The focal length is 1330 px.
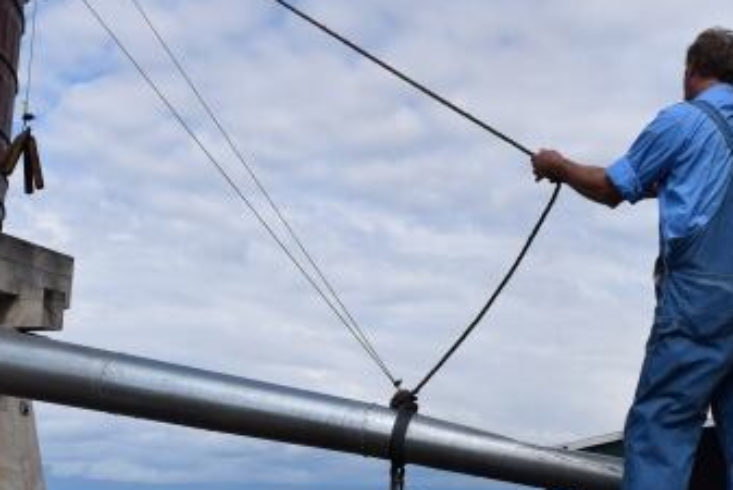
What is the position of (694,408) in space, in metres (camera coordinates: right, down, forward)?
(0.99, 0.49, 4.12)

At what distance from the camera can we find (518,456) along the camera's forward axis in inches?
206

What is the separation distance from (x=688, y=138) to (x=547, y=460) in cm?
151

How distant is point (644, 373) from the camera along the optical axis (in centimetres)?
421

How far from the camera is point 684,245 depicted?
4.22 metres

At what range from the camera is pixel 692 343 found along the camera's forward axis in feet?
13.6

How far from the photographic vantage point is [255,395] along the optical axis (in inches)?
233

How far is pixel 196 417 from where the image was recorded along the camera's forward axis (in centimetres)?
615

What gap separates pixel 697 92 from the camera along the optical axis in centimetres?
465

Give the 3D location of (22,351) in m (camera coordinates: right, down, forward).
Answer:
(-1.76, 0.54, 6.75)

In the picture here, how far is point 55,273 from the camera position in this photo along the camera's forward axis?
28.3 ft

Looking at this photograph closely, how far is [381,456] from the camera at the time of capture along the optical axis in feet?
18.2

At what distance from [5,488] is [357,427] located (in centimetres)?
343

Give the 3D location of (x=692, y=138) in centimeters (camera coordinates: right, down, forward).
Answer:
(104, -34, 431)
